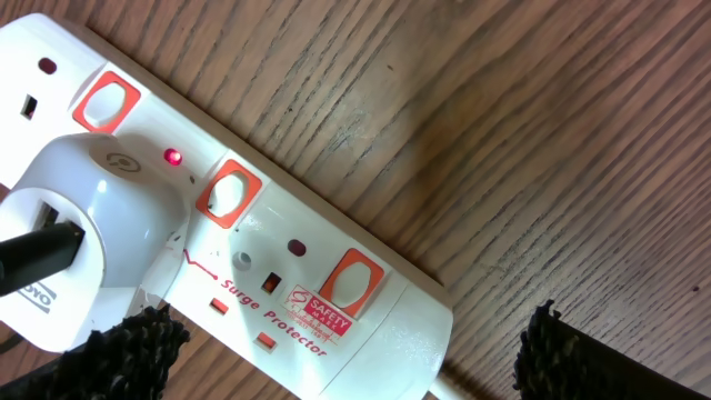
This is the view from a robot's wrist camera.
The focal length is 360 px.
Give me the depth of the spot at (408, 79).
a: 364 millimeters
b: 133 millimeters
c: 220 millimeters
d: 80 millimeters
b
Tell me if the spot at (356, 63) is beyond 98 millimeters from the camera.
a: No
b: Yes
b
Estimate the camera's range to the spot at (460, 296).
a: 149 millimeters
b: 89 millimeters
a
